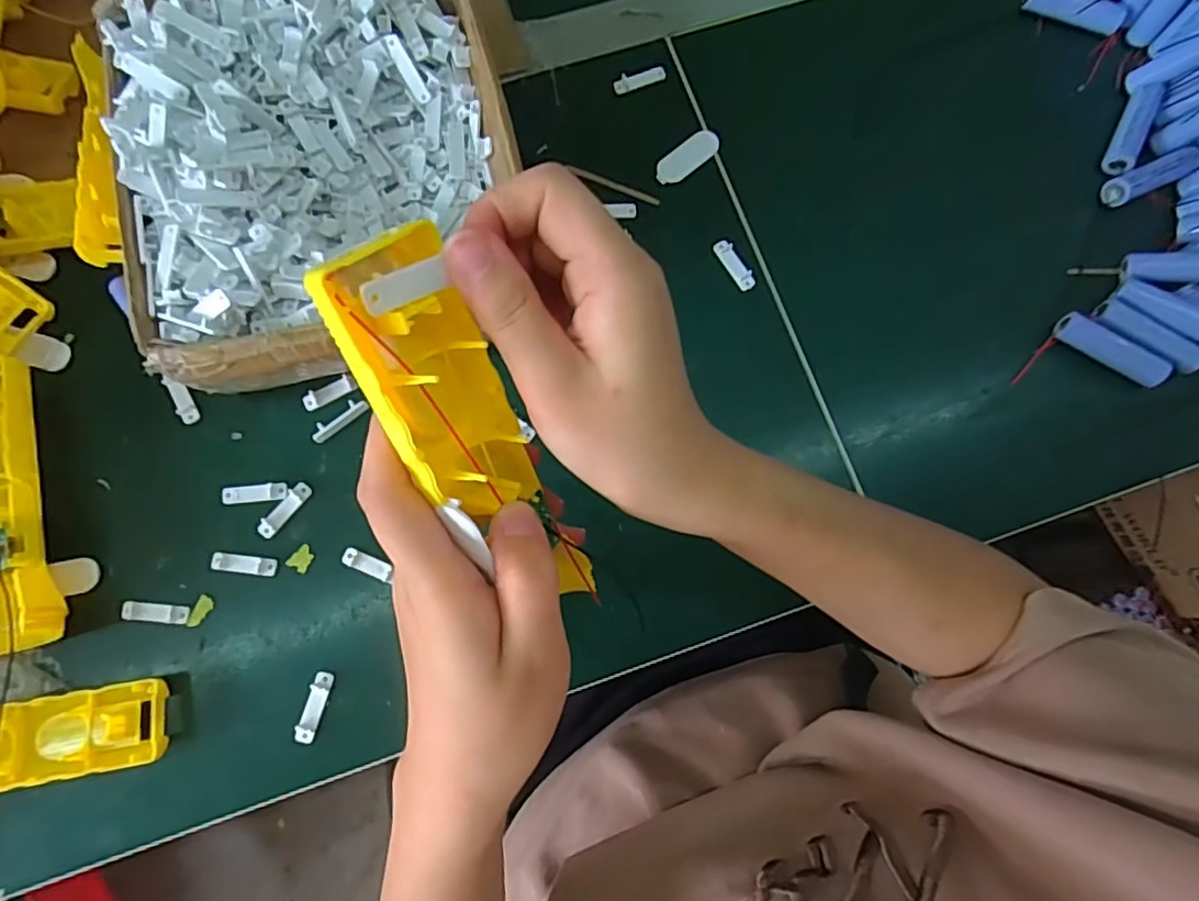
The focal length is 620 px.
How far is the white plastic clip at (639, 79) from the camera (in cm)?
43.5
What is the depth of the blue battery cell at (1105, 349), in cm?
38.8
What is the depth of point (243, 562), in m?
0.36
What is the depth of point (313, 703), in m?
0.34
